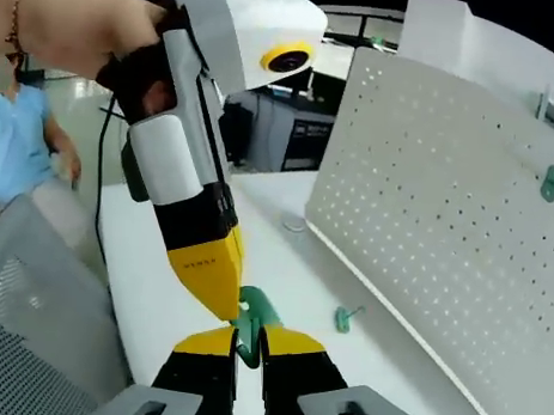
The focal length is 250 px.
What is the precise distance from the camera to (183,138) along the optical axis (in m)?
0.082

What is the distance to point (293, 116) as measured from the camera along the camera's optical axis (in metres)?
2.243

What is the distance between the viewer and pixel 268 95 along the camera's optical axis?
2.519 m

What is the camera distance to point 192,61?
8.8 cm

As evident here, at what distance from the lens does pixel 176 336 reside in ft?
0.831

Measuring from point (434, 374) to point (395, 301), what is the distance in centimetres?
15.3

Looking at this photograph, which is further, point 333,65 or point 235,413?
point 333,65

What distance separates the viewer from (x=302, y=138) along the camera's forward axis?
2471mm

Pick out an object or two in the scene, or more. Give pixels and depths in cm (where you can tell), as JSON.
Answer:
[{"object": "grey mesh chair", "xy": [5, 355]}, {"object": "green hook", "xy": [254, 312], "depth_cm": 11.9}, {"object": "person", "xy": [17, 147]}, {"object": "white perforated mounting plate", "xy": [434, 236], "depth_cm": 31.8}]

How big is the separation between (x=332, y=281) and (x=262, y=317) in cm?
31.8

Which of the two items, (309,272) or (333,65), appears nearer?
(309,272)

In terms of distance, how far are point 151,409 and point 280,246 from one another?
1.354 feet

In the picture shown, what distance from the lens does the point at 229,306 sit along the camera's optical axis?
0.105 m

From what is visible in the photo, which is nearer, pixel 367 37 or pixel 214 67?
pixel 214 67

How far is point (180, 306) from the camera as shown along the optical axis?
11.43 inches

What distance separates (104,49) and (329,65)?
4507mm

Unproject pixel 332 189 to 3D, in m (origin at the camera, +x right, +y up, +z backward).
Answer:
(0.105, 0.034, -0.474)

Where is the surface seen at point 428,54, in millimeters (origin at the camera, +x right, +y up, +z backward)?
(1625, 1559, -1921)
